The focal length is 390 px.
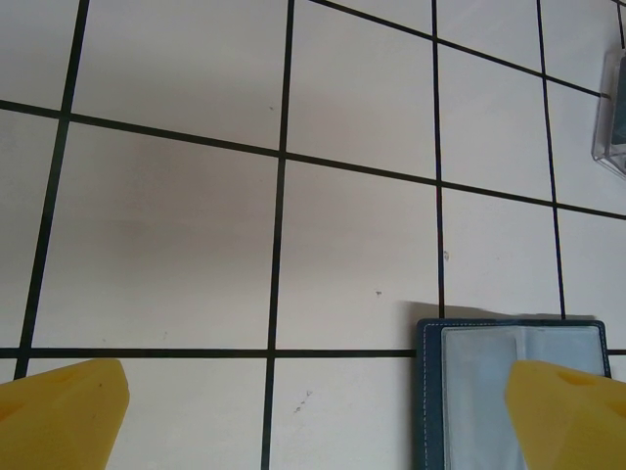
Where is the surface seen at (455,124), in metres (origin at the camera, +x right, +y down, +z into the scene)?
(0.093, -0.073, 0.249)

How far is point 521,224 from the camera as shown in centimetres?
25.6

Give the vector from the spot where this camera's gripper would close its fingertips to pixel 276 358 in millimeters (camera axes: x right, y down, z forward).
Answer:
(-18, 24, 91)

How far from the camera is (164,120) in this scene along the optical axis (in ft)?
0.602

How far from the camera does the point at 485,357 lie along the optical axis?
21.6 centimetres

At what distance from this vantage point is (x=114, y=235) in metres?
0.168

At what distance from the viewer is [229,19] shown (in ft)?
0.670

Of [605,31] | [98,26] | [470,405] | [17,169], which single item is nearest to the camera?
[17,169]

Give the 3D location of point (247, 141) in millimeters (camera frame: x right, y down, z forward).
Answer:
(-32, -49, 197)

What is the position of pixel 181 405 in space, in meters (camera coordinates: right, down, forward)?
(-0.056, 0.073, 0.166)

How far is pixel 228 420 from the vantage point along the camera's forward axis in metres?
0.172

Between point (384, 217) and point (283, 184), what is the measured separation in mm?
61

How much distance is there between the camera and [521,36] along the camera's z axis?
0.287 m

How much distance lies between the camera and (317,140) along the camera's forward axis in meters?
0.211

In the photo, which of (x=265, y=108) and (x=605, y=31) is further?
(x=605, y=31)

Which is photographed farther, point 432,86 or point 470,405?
point 432,86

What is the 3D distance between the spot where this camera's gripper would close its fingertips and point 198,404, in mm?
99

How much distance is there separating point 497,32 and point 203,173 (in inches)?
9.40

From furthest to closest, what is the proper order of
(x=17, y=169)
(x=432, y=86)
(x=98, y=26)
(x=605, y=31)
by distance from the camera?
(x=605, y=31) > (x=432, y=86) > (x=98, y=26) > (x=17, y=169)

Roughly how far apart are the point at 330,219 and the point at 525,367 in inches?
5.17

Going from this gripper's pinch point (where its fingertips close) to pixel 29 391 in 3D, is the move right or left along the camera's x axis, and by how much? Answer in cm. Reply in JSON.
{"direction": "left", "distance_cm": 5.5}

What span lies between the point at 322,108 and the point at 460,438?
0.192 m

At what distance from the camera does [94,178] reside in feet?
0.553

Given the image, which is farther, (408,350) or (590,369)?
(590,369)

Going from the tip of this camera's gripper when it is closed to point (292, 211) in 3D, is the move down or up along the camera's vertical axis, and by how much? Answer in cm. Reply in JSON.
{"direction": "up", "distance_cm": 4.7}

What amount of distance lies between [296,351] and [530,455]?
0.117 m

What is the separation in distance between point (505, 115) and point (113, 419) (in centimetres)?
28.4
